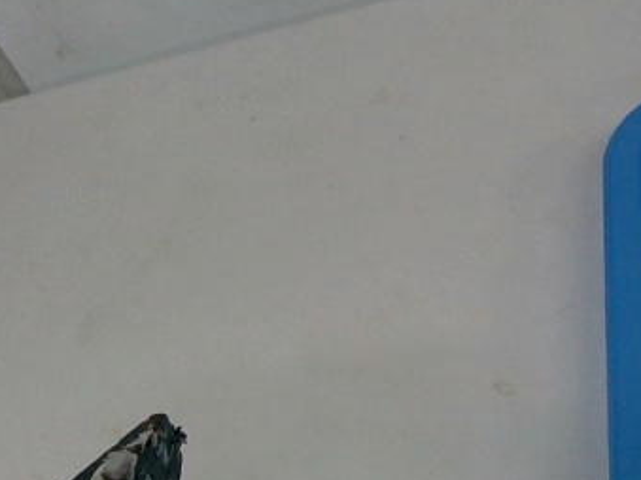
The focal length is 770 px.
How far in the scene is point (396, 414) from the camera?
27.7 centimetres

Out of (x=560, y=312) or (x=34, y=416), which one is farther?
(x=34, y=416)

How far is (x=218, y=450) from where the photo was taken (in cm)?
30.6

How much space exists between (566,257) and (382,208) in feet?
0.297

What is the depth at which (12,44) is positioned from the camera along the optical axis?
55.4 cm

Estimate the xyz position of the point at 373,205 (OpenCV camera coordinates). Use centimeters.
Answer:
(2.4, -1.6, 34.4)

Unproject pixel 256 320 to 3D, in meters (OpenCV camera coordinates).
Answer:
(-0.027, 0.035, 0.337)

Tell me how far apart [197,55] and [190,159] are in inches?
3.57

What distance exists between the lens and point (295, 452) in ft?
0.946

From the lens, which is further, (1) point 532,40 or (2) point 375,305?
(1) point 532,40

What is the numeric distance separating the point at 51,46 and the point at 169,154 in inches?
6.64

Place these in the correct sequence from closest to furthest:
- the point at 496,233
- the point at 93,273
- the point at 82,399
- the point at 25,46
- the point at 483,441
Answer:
the point at 483,441, the point at 496,233, the point at 82,399, the point at 93,273, the point at 25,46

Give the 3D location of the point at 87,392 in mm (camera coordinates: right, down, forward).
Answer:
(-103, 69, 358)

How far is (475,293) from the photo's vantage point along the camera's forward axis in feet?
0.954

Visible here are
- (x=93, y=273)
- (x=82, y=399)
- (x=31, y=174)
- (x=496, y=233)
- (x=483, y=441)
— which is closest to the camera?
(x=483, y=441)

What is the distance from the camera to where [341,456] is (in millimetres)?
279

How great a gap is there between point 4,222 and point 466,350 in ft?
1.006

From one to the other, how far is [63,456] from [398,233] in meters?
0.173

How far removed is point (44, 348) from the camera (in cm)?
38.9

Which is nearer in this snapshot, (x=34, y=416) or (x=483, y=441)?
(x=483, y=441)

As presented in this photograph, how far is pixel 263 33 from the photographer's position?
466mm

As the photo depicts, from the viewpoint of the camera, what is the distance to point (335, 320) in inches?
12.44

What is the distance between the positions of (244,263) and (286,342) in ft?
0.178
